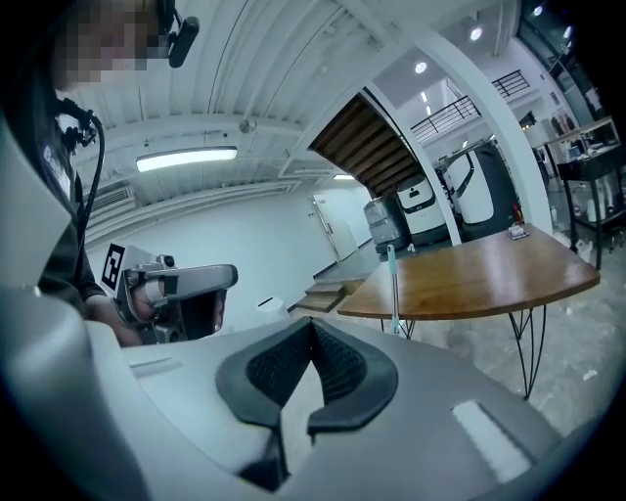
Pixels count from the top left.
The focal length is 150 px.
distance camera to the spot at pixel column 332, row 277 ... 9.6 ft
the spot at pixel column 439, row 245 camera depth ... 5.6 ft
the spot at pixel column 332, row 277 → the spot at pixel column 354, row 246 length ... 5.9 ft
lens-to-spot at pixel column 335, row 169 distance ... 12.0 ft
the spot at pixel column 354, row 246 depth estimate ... 14.4 ft
